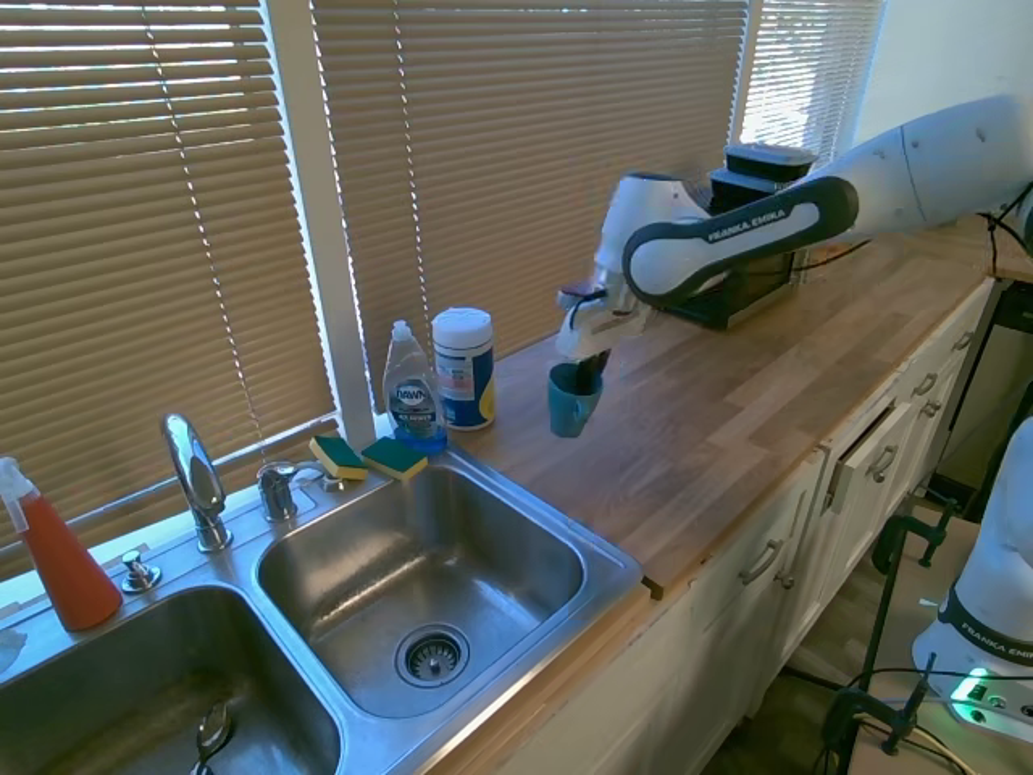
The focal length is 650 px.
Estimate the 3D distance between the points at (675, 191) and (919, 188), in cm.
28.2
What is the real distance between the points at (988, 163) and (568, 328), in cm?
48.6
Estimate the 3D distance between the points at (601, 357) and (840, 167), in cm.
41.7
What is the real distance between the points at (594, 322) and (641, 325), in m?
0.161
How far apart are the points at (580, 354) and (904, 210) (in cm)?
41.7
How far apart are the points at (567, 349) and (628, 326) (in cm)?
14.1
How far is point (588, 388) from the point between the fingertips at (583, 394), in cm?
2.6
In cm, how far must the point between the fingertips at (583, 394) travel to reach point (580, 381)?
2.8
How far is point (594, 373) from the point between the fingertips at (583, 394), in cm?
5.0
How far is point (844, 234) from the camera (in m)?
0.687
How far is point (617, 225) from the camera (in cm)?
86.7
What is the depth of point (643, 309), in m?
1.005
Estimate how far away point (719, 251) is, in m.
0.728
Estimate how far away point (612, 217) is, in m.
0.874
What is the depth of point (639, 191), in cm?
84.0
